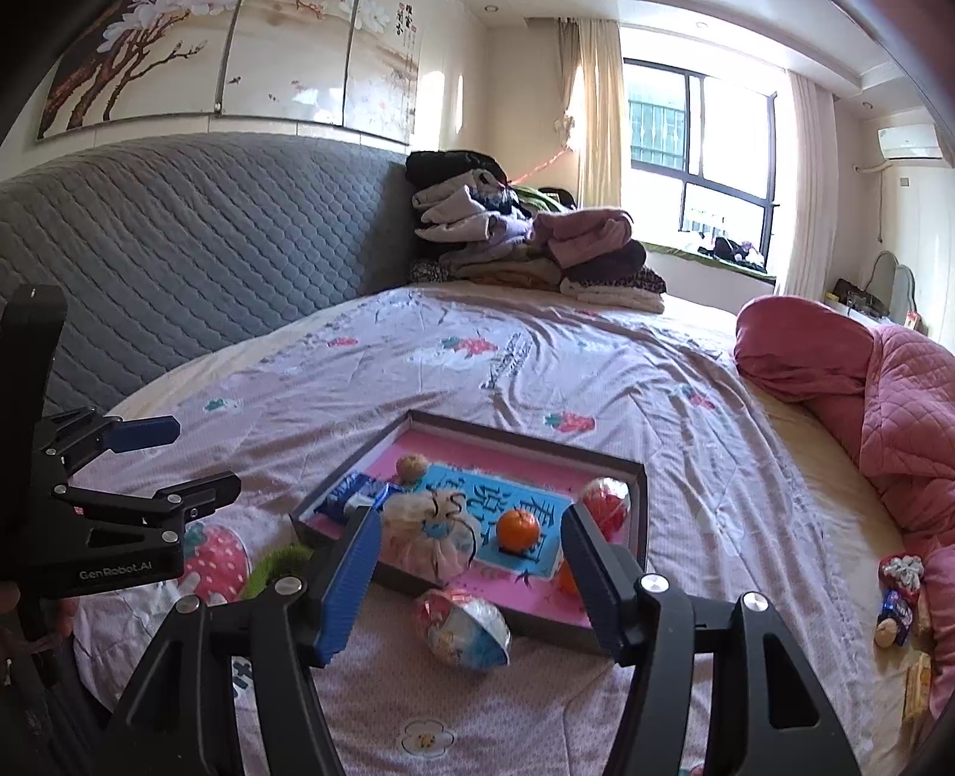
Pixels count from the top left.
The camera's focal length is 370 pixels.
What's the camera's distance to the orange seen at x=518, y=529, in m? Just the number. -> 0.302
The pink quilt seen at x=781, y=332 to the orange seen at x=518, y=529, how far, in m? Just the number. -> 0.777
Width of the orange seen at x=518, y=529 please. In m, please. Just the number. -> 0.038
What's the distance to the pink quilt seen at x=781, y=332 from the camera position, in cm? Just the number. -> 59.8
